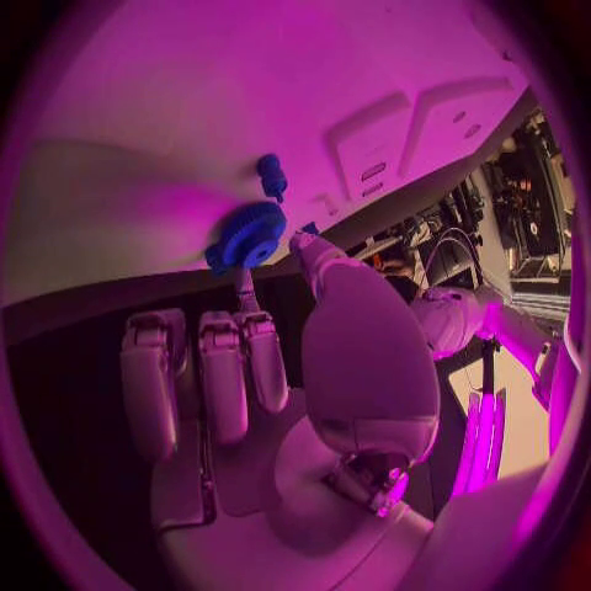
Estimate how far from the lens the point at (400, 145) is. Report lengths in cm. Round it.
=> 9 centimeters
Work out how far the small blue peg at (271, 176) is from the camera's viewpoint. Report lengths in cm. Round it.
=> 8 centimeters
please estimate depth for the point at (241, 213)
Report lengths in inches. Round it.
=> 4 inches
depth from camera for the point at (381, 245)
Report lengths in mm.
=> 1361 millimeters
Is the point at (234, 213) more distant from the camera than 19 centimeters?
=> No
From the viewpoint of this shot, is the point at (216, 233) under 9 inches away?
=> Yes
